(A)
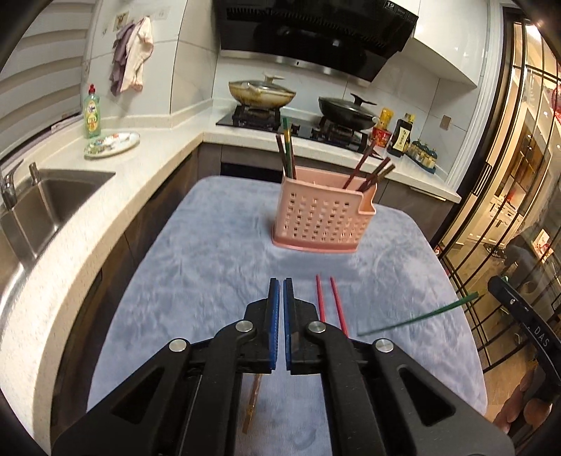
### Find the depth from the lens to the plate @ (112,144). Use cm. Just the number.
49.2

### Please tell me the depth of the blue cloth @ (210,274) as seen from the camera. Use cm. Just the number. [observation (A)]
33.9

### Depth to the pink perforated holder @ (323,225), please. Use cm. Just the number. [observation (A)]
38.8

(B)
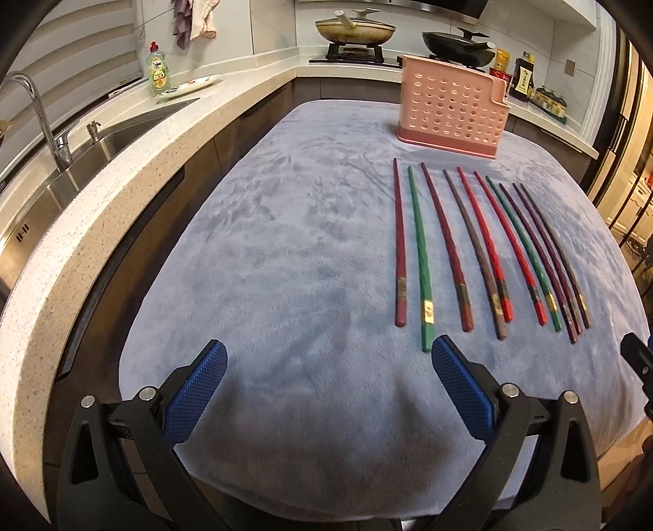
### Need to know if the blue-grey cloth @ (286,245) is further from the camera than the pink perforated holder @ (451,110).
no

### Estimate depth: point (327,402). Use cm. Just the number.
13.8

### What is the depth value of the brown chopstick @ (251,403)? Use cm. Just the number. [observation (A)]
19.5

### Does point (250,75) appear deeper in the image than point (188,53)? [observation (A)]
yes

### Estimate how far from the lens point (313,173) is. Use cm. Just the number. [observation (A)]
38.7

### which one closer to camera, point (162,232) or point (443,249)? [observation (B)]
point (443,249)

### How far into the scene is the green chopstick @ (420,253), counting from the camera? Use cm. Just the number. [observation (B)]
20.7

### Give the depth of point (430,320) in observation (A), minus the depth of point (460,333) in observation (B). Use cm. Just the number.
16.0

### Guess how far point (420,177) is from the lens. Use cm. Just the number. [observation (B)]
28.6

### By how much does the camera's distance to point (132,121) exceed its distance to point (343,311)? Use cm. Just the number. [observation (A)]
30.4

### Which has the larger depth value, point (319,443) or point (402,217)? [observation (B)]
point (402,217)

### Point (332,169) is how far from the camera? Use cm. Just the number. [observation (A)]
81.7

